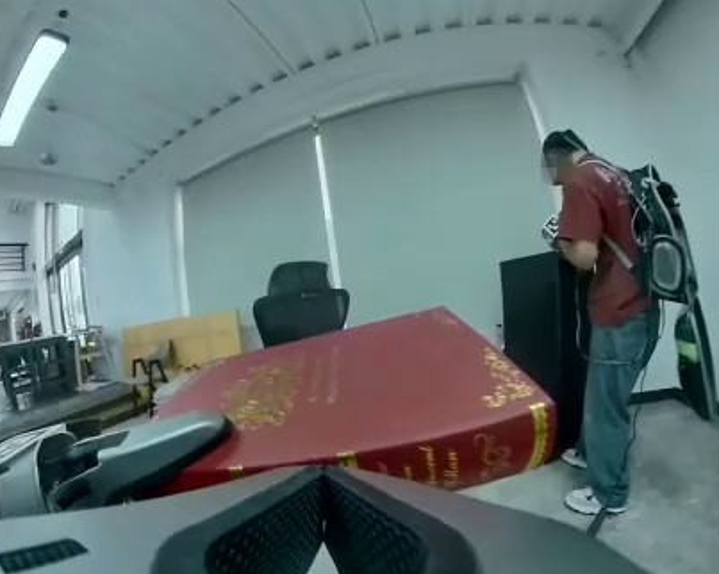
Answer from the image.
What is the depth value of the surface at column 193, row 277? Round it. Depth: 260 cm.
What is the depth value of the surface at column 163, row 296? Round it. Depth: 258 cm.
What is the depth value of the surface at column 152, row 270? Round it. Depth: 264 cm.
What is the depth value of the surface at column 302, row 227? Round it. Depth: 238 cm.
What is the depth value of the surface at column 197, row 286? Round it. Depth: 258 cm.
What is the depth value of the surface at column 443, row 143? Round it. Depth: 213 cm.
